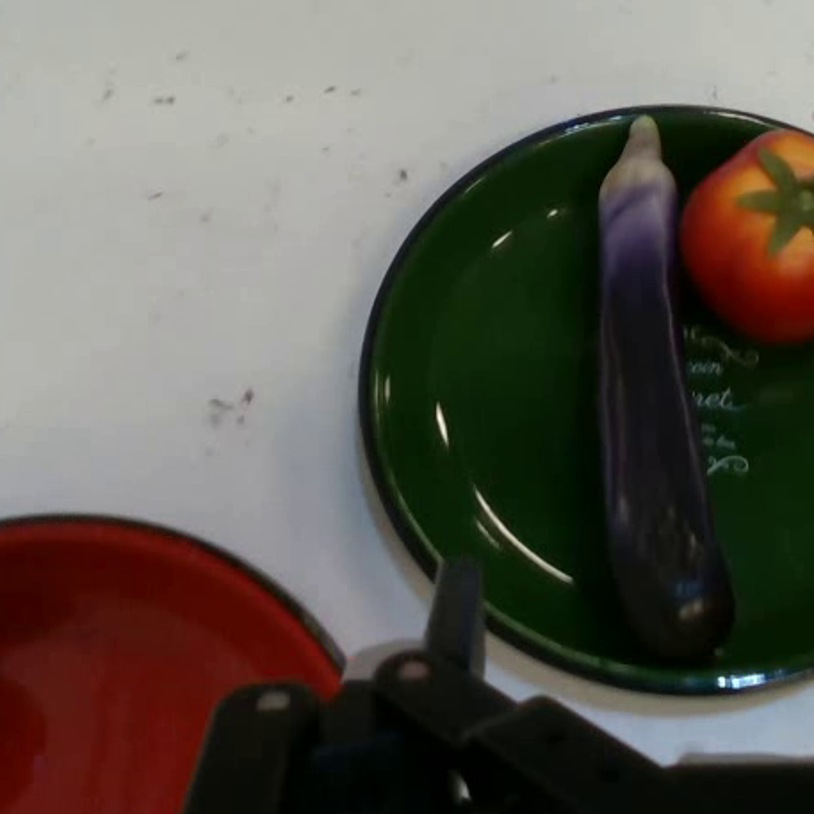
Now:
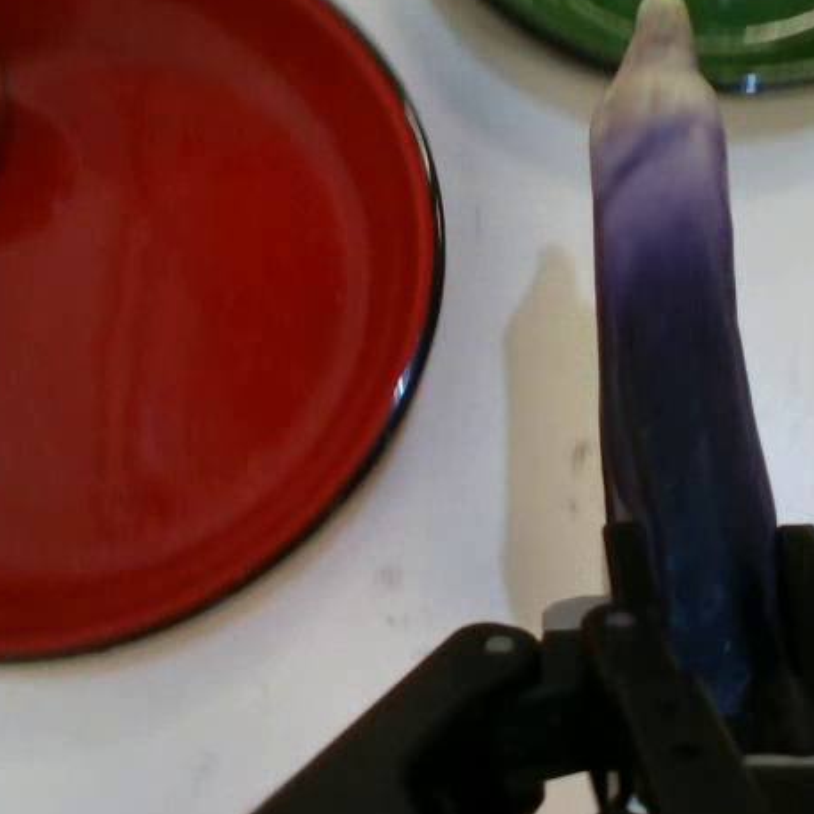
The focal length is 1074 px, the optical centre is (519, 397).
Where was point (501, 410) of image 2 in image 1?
out of view
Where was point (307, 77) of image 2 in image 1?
[271, 669]
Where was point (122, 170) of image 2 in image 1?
[82, 765]
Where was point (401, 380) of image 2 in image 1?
out of view
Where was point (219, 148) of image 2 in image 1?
[182, 736]
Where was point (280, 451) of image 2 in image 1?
out of view
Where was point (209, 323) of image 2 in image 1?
out of view
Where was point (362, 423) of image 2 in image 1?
out of view
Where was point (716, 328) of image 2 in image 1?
moved
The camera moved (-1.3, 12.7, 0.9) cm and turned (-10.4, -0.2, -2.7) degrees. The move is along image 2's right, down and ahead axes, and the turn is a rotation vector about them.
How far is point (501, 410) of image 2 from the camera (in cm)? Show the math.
Match in image 1: out of view, so can't triangulate
Depth ≈ 35.4 cm
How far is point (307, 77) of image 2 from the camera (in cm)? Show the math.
Match in image 1: (271, 669)
Lens distortion: small
With the camera's turn undone = (271, 669) rotated by (10.4, 0.2, 2.7) degrees = (274, 457)
Disparity in y = 457 - 77 = 380 px
Pixels from centre = 457 - 397 = 60 px
Depth = (focal length × move down - pixels from centre × move ahead) / disparity = (1074 × 12.7 - 60 × 0.9) / 380 = (13639.8 - 54) / 380 = 13585.8 / 380 = 35.8 cm
